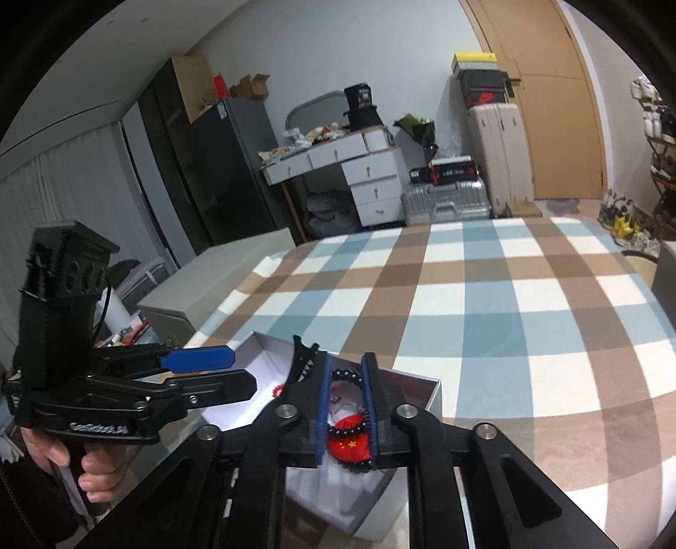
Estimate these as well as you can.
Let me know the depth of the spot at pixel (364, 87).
around 48.5 in
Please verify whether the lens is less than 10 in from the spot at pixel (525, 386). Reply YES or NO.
YES
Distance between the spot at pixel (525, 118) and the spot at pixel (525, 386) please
around 82.5 in
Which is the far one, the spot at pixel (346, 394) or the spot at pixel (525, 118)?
the spot at pixel (525, 118)
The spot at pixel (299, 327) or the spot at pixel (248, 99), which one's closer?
the spot at pixel (299, 327)
